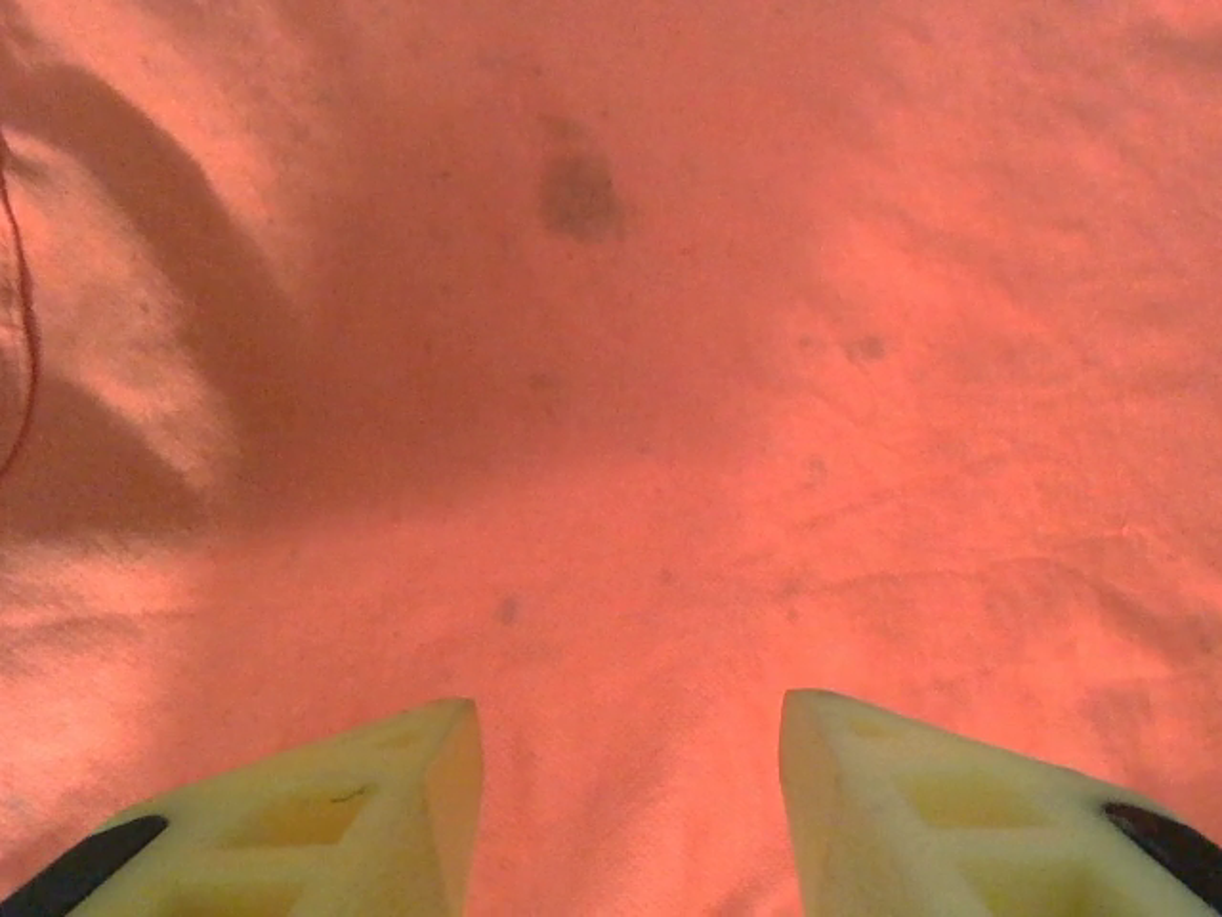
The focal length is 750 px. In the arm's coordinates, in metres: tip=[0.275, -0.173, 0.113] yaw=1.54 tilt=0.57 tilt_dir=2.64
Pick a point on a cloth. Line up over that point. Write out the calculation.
Cloth: pixel (613, 371)
Going straight down, the gripper lands at: (519, 617)
Error right in the picture ≈ 0.025 m
Error up in the picture ≈ 0.062 m
Picture right, in the arm's axes = (cos(yaw), sin(yaw)) = (cos(1.54), sin(1.54)) = (0.031, 1.000)
Picture up, in the arm's axes = (-sin(yaw), cos(yaw)) = (-1.000, 0.031)
Move = error right * picture right + error up * picture up = 0.025 * (0.031, 1.000) + 0.062 * (-1.000, 0.031) = (-0.061, 0.027) m
New position = tip + move = (0.275, -0.173) + (-0.061, 0.027) = (0.214, -0.146) m
Distance to move = sqrt((-0.061)^2 + 0.027^2) = 0.067 m
Already lined up (within 0.02 m)? 0.067 >= 0.02, so no
